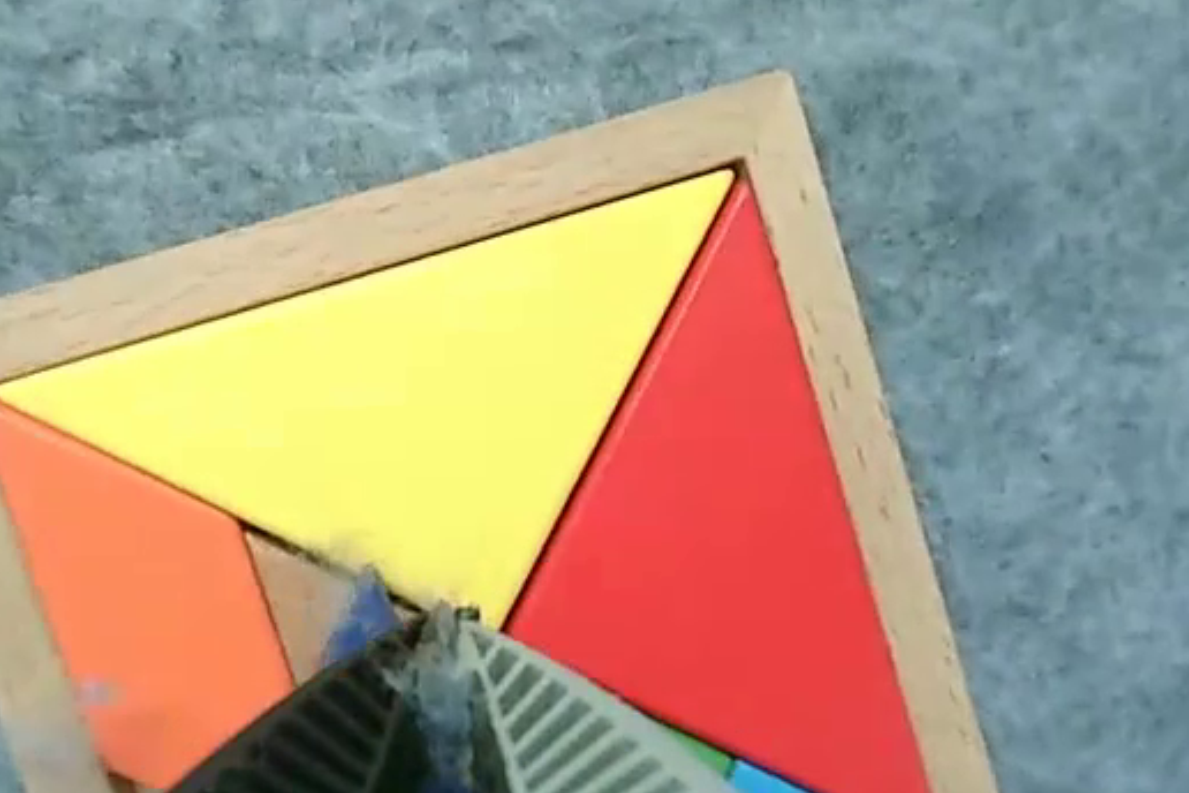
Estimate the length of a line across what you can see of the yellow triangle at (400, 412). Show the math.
Actual size ≈ 4.2 cm
Edges: (361, 277), (456, 599)
Apparent size = √((456 − 361)² + (599 − 277)²) = 336 px
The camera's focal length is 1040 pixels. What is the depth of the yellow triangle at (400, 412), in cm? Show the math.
Distance from the camera = focal length × actual size ÷ apparent size = 1040 × 4.2 ÷ 336 = 13.0 cm
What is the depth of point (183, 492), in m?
0.13
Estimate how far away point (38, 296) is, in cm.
12.4
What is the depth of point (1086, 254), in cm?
14.8
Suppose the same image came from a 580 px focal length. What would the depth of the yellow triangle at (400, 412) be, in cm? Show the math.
Distance from the camera = focal length × actual size ÷ apparent size = 580 × 4.2 ÷ 336 = 7.2 cm
